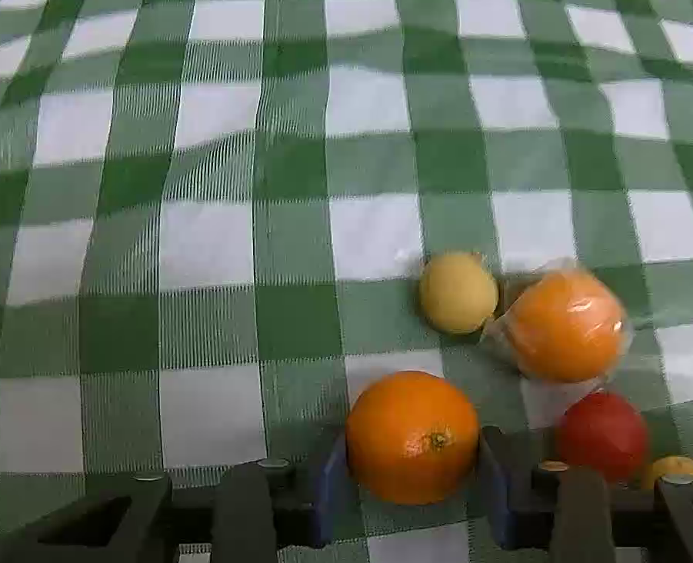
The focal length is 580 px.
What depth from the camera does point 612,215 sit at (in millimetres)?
210

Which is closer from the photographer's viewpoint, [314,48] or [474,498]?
[474,498]

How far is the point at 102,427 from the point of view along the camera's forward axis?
0.17m

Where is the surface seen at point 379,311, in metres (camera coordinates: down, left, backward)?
(0.010, -0.011, -0.192)

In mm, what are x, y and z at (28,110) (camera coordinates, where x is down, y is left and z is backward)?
(-73, 139, -211)

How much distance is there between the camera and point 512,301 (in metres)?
0.20

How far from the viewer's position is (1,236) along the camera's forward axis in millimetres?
191

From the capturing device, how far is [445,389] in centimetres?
14.6

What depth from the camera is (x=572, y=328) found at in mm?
168

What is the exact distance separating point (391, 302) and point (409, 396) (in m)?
0.06

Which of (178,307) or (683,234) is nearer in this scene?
(178,307)

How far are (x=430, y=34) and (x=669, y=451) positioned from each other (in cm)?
20.1

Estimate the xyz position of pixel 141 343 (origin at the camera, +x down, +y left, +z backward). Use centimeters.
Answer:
(2.0, 6.8, -18.1)

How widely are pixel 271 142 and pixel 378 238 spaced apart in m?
0.06

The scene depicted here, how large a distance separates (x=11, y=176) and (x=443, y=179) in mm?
173

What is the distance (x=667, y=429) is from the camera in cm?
18.2

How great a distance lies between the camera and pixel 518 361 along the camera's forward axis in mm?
180

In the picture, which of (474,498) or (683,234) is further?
(683,234)

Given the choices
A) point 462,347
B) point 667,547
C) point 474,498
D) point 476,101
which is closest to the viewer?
point 667,547

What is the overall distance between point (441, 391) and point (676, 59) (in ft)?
0.75

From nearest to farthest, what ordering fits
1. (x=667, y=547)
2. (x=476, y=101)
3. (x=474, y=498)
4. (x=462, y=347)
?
(x=667, y=547) < (x=474, y=498) < (x=462, y=347) < (x=476, y=101)

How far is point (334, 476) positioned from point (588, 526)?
58 millimetres

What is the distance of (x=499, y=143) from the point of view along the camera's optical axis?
0.22 meters
